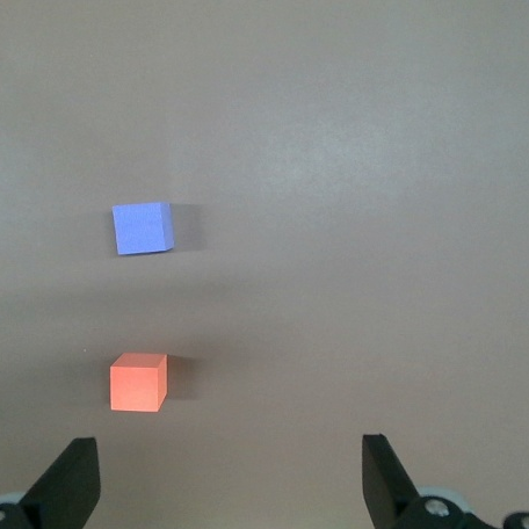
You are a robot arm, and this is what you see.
(1) Where's the blue block at 143,225 relative to you, gripper frame, all three ways? [inches] Leave out the unit. Use signs: + is right and up and forward.
Solution: -5.1, +3.2, +15.7
(2) how far is the orange block at 137,374 in front of gripper along the direction its pointing
[inches] Leave out the unit.
Solution: 16.0
(3) The gripper must shift which way to line up with the orange block at 137,374, left or right?
Solution: left
